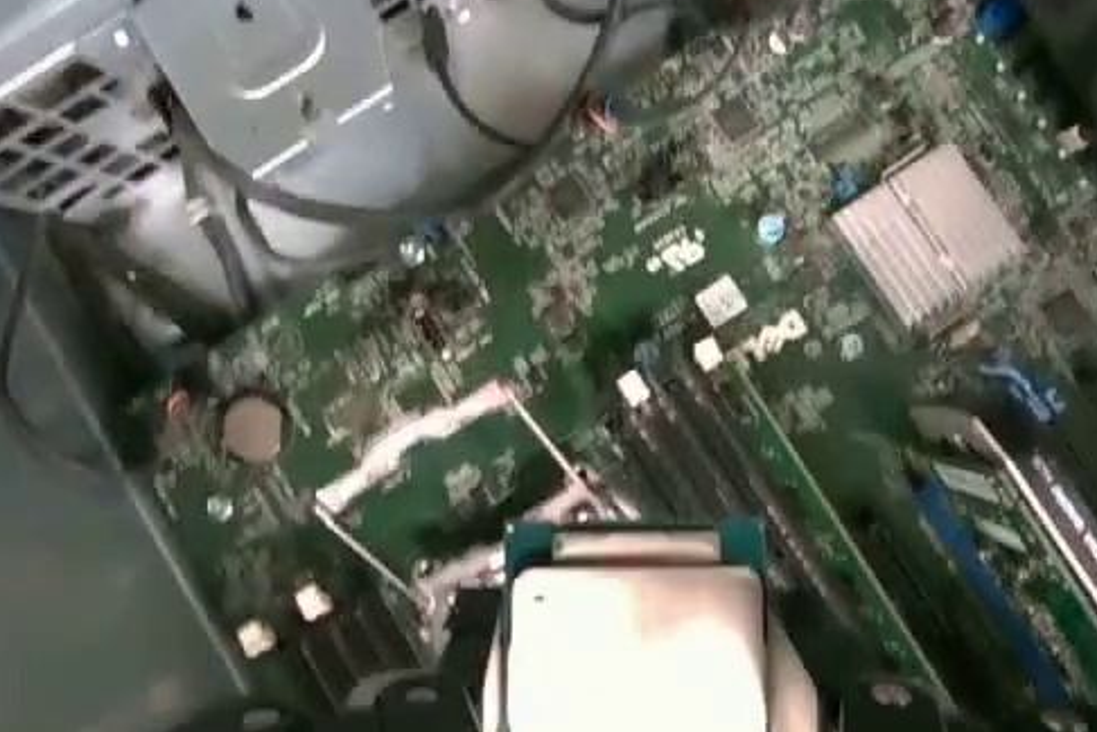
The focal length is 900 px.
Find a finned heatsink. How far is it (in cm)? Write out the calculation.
Pixel: (926, 231)
Endpoints: (887, 177), (971, 295)
Size in pixels = √((971 - 887)² + (295 - 177)²) = 145 px
True size ≈ 4.4 cm
Depth = focal length × true size / size in pixels = 900 × 4.4 / 145 = 27.3 cm
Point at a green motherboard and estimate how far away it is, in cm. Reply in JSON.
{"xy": [671, 258], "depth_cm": 28.3}
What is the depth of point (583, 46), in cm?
30.4
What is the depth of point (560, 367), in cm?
28.2
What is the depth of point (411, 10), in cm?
30.1
